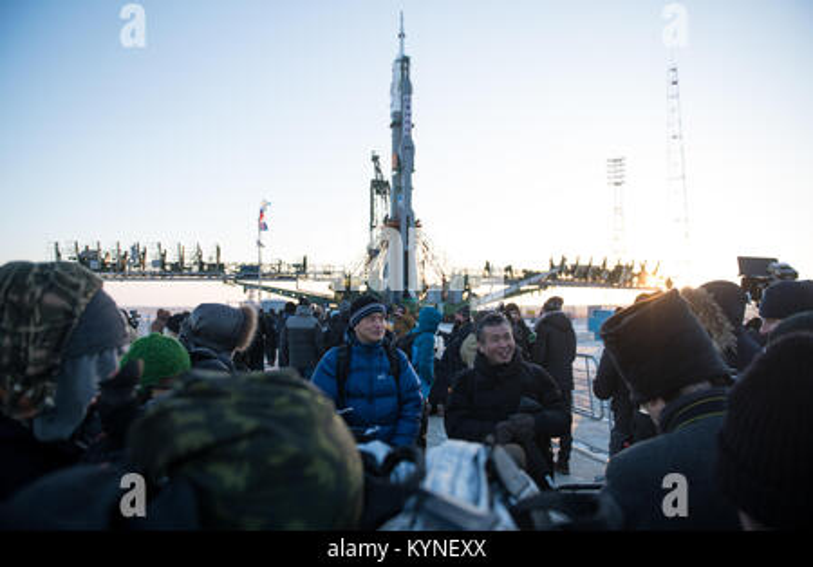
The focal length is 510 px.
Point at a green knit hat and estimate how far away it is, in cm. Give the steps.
Pixel: (158, 358)
Edge pixels: (123, 356), (190, 362)
Span in pixels = √((190 − 123)² + (362 − 356)²) = 67 px
True span ≈ 20.6 cm
Distance from the camera = focal length × true span ÷ span in pixels = 510 × 20.6 ÷ 67 = 156.8 cm
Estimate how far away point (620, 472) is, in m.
1.193
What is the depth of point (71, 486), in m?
0.769
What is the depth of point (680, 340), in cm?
127.3
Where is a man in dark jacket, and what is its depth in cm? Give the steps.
Pixel: (678, 416)
Edge pixels: (660, 295), (678, 528)
Span in pixels = √((678 − 660)² + (528 − 295)²) = 234 px
True span ≈ 55.9 cm
Distance from the camera = focal length × true span ÷ span in pixels = 510 × 55.9 ÷ 234 = 121.8 cm
